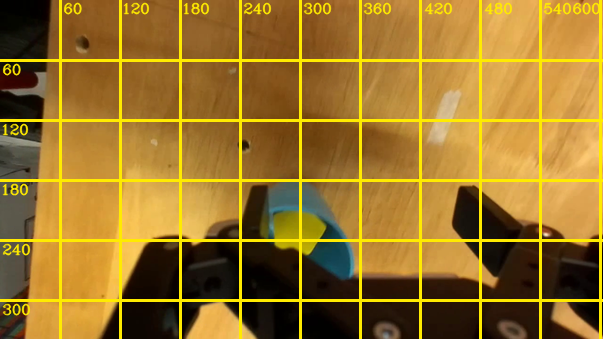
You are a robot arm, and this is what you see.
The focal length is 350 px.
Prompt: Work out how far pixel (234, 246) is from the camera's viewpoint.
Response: 107 millimetres.

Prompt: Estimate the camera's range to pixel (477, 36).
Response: 246 millimetres.

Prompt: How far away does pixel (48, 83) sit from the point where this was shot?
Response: 254 millimetres.

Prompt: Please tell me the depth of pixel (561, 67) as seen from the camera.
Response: 252 millimetres.

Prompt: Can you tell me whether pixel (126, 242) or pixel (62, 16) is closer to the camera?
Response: Pixel (62, 16).

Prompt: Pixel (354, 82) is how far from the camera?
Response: 254 millimetres.

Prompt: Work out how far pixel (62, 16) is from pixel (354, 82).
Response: 209 millimetres.

